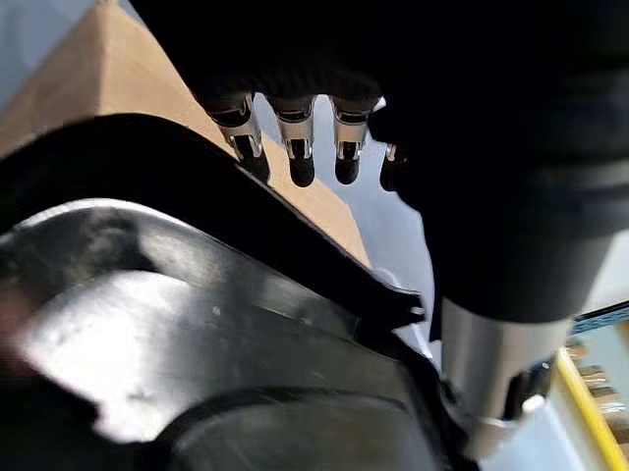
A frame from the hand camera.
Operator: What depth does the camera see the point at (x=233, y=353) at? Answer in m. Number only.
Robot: 0.147
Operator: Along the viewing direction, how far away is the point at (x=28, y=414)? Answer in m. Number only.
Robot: 0.089
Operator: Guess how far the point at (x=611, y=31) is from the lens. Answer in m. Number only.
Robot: 0.039
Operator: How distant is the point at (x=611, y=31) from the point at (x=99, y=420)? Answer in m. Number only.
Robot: 0.152
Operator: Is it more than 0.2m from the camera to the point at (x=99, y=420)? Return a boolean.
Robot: false
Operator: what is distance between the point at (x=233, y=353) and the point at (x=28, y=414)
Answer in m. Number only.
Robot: 0.073
